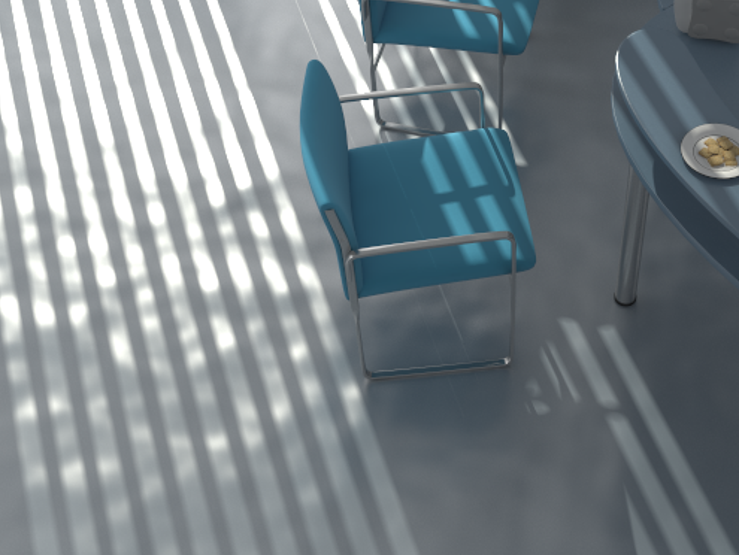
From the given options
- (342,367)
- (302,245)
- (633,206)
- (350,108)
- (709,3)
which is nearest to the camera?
(709,3)

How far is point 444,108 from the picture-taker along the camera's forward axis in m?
4.15

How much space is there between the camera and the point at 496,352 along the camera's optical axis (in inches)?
140

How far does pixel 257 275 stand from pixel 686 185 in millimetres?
1462

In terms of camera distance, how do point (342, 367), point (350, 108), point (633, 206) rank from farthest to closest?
point (350, 108), point (342, 367), point (633, 206)

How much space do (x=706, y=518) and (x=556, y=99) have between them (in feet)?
4.91

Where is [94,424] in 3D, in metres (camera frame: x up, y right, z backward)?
(-0.37, -0.70, -3.53)

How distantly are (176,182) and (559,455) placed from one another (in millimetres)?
1449

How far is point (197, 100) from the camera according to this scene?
4245 mm

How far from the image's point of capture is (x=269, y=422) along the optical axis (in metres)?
3.49

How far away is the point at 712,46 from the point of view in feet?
10.3

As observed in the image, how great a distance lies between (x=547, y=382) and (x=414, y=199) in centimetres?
60

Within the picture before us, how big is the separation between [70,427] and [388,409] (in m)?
0.81

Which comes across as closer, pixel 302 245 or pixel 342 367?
pixel 342 367

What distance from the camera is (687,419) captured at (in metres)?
3.39

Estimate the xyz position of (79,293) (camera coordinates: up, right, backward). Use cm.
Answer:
(-4, -80, -380)

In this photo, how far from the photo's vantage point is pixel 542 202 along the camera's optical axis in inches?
153

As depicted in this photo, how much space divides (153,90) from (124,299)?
0.83m

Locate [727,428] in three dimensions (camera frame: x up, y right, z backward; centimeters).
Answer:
(-39, 92, -337)

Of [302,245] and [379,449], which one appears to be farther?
[302,245]

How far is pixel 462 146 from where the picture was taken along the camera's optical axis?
3.48 meters

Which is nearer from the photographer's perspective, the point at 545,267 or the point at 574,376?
the point at 574,376

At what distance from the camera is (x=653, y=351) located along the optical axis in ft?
11.6
